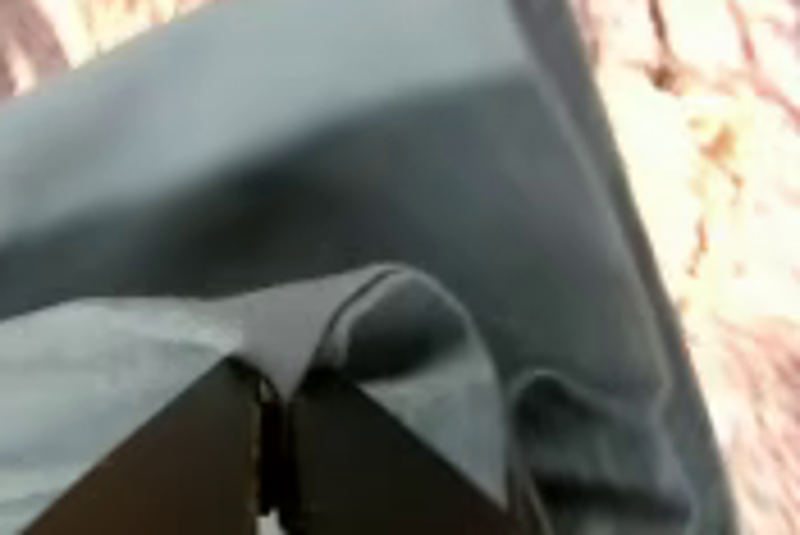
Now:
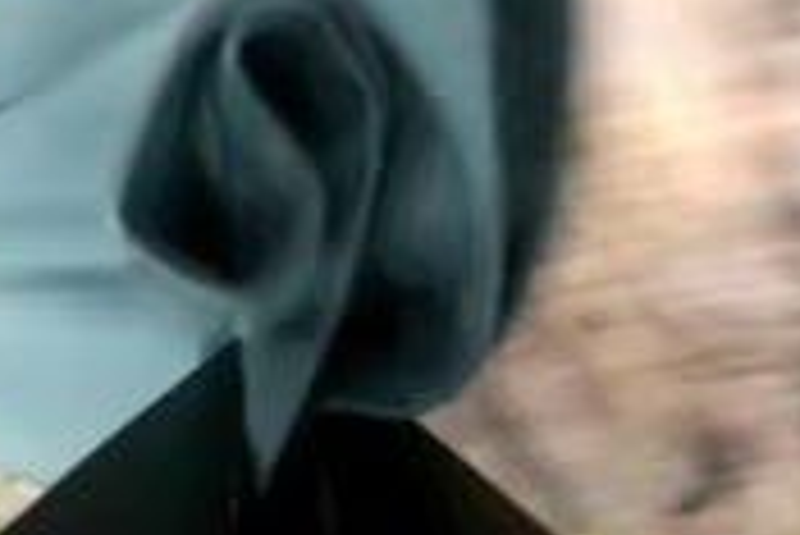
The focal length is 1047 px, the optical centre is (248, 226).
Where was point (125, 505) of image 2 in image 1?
on the gripper
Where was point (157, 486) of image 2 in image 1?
on the gripper
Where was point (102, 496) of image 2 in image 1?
on the gripper
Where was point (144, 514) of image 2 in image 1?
on the gripper
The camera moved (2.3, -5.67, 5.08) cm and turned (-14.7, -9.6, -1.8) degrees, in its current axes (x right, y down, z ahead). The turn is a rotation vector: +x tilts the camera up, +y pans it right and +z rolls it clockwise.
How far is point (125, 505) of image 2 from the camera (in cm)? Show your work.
Same point in image 1: it moves with the camera, so can't triangulate
Depth by eye ~ 10.7 cm
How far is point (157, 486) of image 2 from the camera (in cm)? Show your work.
Same point in image 1: it moves with the camera, so can't triangulate
Depth by eye ~ 11.1 cm
